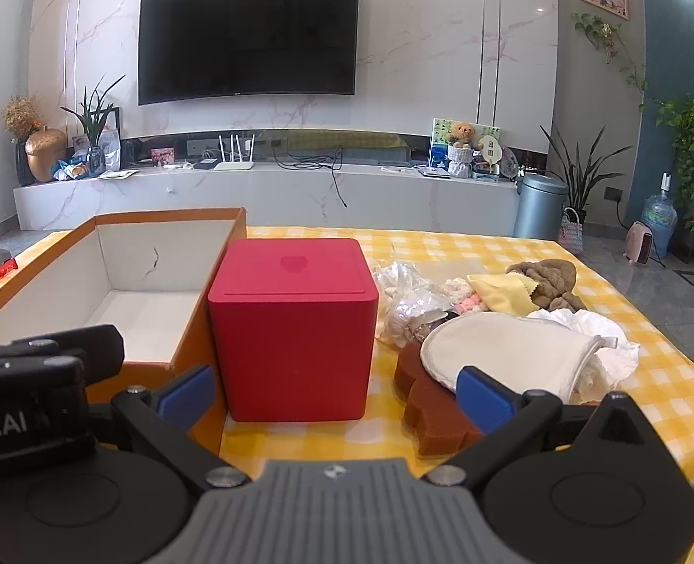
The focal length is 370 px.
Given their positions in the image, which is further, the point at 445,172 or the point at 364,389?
the point at 445,172

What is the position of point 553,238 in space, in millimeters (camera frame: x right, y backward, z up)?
(1027, -1670, 214)

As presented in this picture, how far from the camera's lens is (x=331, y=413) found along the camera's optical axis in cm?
28.6

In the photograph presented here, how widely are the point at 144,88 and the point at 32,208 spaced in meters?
1.091

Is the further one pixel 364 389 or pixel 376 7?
pixel 376 7

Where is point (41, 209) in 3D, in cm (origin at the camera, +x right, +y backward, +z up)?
(-191.1, -175.9, 45.1)

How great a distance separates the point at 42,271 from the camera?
28.5cm

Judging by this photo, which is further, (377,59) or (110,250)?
(377,59)

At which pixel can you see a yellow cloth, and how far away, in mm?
[503, 292], 403 mm

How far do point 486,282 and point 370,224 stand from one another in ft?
4.745

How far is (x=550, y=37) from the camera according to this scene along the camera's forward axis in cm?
158.4

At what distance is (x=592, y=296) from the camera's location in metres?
0.510

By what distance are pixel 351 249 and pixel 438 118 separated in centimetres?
179.6

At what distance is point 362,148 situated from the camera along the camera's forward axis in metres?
1.928

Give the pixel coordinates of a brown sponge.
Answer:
(436,417)

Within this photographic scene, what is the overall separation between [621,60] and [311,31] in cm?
193.7

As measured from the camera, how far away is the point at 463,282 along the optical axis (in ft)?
1.463

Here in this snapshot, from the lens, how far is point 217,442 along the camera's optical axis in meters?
0.247

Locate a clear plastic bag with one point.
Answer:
(405, 302)

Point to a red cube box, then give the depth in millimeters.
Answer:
[292,332], 249 millimeters

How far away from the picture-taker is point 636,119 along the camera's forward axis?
1.770 meters
